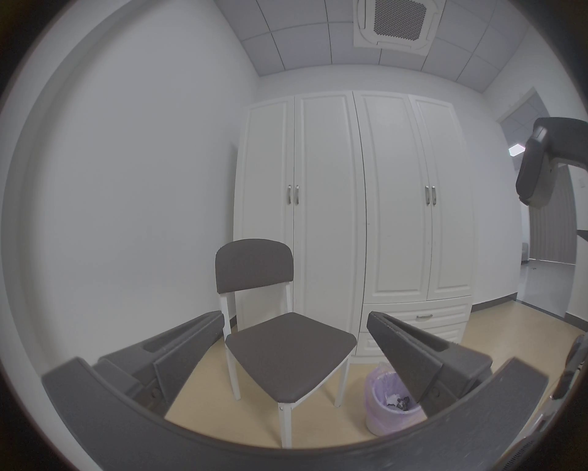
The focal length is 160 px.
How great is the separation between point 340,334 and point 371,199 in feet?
2.202

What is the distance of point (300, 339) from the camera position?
20.72 inches

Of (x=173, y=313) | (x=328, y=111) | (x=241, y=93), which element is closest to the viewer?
(x=173, y=313)

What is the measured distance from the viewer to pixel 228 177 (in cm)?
119.3

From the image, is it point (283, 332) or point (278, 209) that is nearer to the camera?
point (283, 332)

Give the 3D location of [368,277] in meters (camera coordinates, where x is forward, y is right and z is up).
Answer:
(0.801, 0.404, -0.220)

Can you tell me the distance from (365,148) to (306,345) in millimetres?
1004

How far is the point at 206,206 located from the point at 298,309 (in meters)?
0.892

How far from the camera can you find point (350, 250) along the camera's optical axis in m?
0.822

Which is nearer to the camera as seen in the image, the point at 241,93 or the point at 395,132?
the point at 395,132

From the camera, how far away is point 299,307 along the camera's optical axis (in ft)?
2.909

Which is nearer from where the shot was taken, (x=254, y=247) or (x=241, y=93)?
(x=254, y=247)

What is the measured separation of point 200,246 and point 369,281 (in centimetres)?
105.0

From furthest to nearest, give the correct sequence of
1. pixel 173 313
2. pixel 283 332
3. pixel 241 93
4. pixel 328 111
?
pixel 241 93
pixel 328 111
pixel 173 313
pixel 283 332

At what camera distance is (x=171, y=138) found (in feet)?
2.163

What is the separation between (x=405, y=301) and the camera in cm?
75.0

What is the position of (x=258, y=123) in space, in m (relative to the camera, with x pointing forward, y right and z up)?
(0.937, -0.245, 0.778)

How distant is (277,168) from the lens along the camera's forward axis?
2.977ft

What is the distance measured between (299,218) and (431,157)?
2.917ft

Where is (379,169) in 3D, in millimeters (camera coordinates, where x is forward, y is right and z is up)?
(778, 475, 376)

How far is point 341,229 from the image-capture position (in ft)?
2.727

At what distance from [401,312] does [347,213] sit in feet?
2.128

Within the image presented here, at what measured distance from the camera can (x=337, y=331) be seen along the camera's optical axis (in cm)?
57.3
